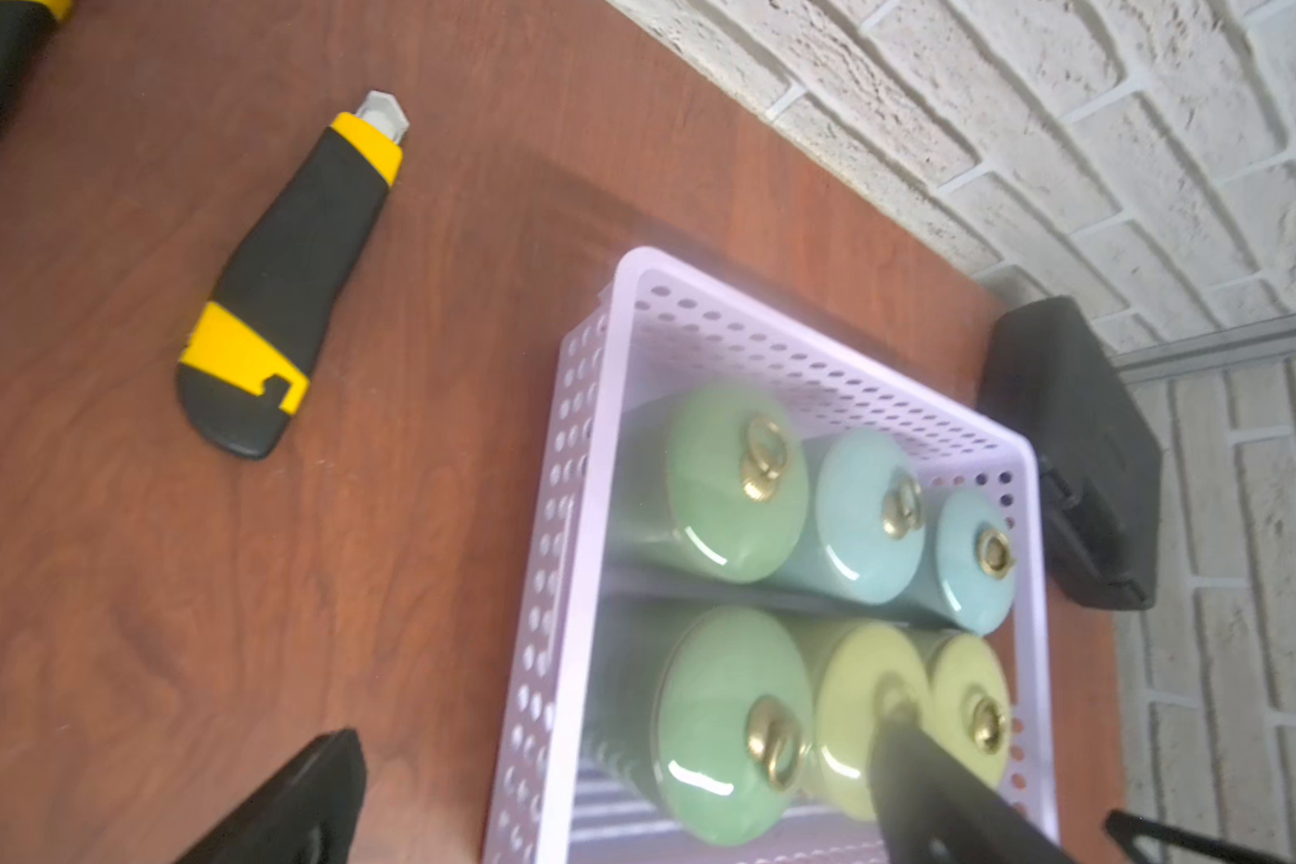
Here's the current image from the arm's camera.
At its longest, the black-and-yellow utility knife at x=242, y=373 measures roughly 160 millimetres.
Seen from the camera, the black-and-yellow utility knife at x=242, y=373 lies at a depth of 197 millimetres.
